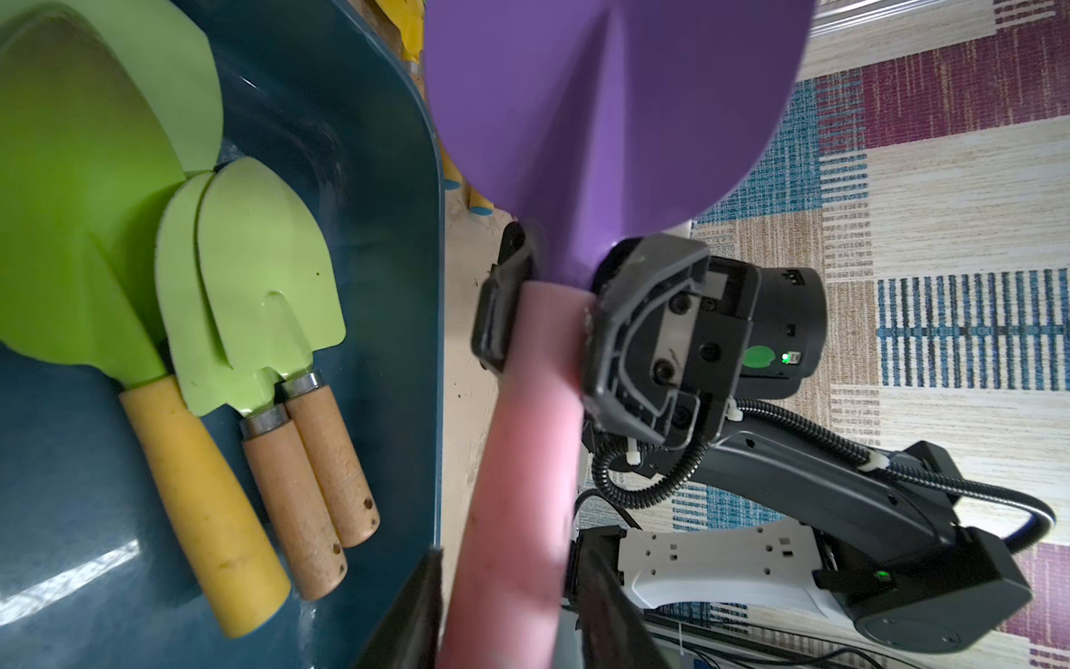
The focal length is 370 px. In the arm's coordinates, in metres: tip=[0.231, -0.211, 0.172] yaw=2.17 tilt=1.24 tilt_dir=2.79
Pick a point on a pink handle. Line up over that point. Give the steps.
Pink handle: at (514, 549)
Going straight down, the gripper lands at: (210, 478)
Gap right in the image ≈ -0.020 m, after correcting for the viewing angle (in raw pixels, the point is right of the landing spot)
Gap up in the image ≈ 0.006 m, after correcting for the viewing angle (in raw pixels, the point is below the landing spot)
Image right, in the arm's axes = (cos(yaw), sin(yaw)) = (cos(2.17), sin(2.17)) = (-0.564, 0.826)
Image up, in the arm's axes = (-sin(yaw), cos(yaw)) = (-0.826, -0.564)
Move = gap right * image right + gap up * image up = -0.020 * (-0.564, 0.826) + 0.006 * (-0.826, -0.564) = (0.006, -0.020) m
Target = tip + move = (0.231, -0.211) + (0.006, -0.020) = (0.237, -0.231) m
Distance to move = sqrt(0.006^2 + (-0.020)^2) = 0.021 m
Lined up before the move (within 0.02 m)? 0.021 >= 0.02, so no
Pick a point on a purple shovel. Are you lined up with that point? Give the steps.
Purple shovel: at (637, 93)
Going straight down, the gripper lands at: (210, 478)
Gap right in the image ≈ -0.008 m, after correcting for the viewing angle (in raw pixels, the point is right of the landing spot)
Gap up in the image ≈ 0.099 m
Image right, in the arm's axes = (cos(yaw), sin(yaw)) = (cos(2.17), sin(2.17)) = (-0.564, 0.826)
Image up, in the arm's axes = (-sin(yaw), cos(yaw)) = (-0.826, -0.564)
Move = gap right * image right + gap up * image up = -0.008 * (-0.564, 0.826) + 0.099 * (-0.826, -0.564) = (-0.077, -0.062) m
Target = tip + move = (0.231, -0.211) + (-0.077, -0.062) = (0.154, -0.273) m
Distance to move = sqrt((-0.077)^2 + (-0.062)^2) = 0.099 m
Lined up (within 0.02 m)? 0.099 >= 0.02, so no
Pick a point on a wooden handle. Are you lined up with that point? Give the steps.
Wooden handle: at (314, 407)
Going straight down, the gripper lands at: (210, 478)
Gap right in the image ≈ 0.044 m
Gap up in the image ≈ 0.022 m
Image right, in the arm's axes = (cos(yaw), sin(yaw)) = (cos(2.17), sin(2.17)) = (-0.564, 0.826)
Image up, in the arm's axes = (-sin(yaw), cos(yaw)) = (-0.826, -0.564)
Move = gap right * image right + gap up * image up = 0.044 * (-0.564, 0.826) + 0.022 * (-0.826, -0.564) = (-0.043, 0.024) m
Target = tip + move = (0.231, -0.211) + (-0.043, 0.024) = (0.188, -0.187) m
Distance to move = sqrt((-0.043)^2 + 0.024^2) = 0.049 m
Lined up (within 0.02 m)? 0.049 >= 0.02, so no
